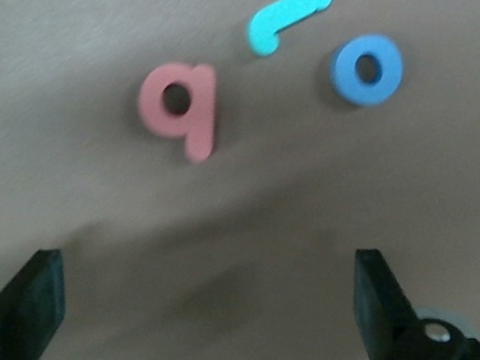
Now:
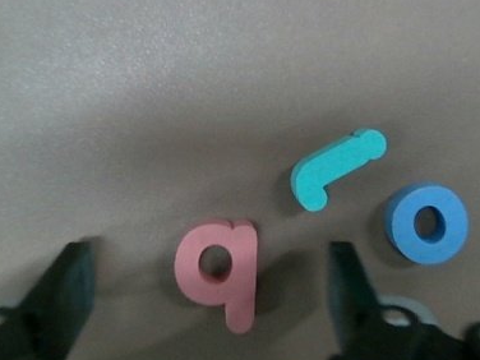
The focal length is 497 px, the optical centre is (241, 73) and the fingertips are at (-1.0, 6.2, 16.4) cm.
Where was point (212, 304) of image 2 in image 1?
[174, 135]
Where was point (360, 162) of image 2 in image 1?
[309, 10]
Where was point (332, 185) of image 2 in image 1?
[283, 31]
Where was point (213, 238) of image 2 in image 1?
[175, 76]
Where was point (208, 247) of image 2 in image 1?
[170, 85]
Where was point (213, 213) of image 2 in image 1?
[175, 57]
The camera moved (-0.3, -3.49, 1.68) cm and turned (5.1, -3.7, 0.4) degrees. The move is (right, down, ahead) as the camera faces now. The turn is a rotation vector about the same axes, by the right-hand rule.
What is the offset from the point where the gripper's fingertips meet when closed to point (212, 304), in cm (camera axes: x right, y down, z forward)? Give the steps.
In image 1: (174, 135)
Lens distortion: small
With the camera's turn undone = (174, 135) rotated by (-5.1, 3.7, -0.4) degrees = (206, 180)
Shift in y = 180 - 304 = -124 px
Pixels from centre = 180 - 73 = 107 px
Depth = (focal length * move down - pixels from centre * move ahead) / shift = (497 * (-3.49) - 107 * 1.68) / (-124) = (-1734.53 - 179.76) / (-124) = -1914.29 / (-124) = 15.4 cm
Right of the camera = (x - centre x) * depth / focal length = (212 - 241) * 15.4 / 497 = -0.9 cm
Down from the camera = (y - centre y) * depth / focal length = (304 - 73) * 15.4 / 497 = 7.2 cm
Offset = (right, down, depth) - fingertips = (-0.9, 7.2, 15.4) - (-1.0, 6.2, 16.4) = (0.1, 1.0, -1.0) cm
Between the fingers? yes
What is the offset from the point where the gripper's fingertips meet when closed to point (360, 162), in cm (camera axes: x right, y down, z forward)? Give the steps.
In image 1: (309, 10)
Lens distortion: small
With the camera's turn undone = (309, 10) rotated by (-5.1, 3.7, -0.4) degrees = (341, 54)
Shift in y = 54 - 162 = -108 px
Pixels from centre = 54 - 73 = -19 px
Depth = (focal length * move down - pixels from centre * move ahead) / shift = (497 * (-3.49) - (-19) * 1.68) / (-108) = (-1734.53 - (-31.92)) / (-108) = -1702.61 / (-108) = 15.8 cm
Right of the camera = (x - centre x) * depth / focal length = (360 - 241) * 15.8 / 497 = 3.8 cm
Down from the camera = (y - centre y) * depth / focal length = (162 - 73) * 15.8 / 497 = 2.8 cm
Offset = (right, down, depth) - fingertips = (3.8, 2.8, 15.8) - (-1.0, 6.2, 16.4) = (4.8, -3.4, -0.6) cm
Between the fingers? no
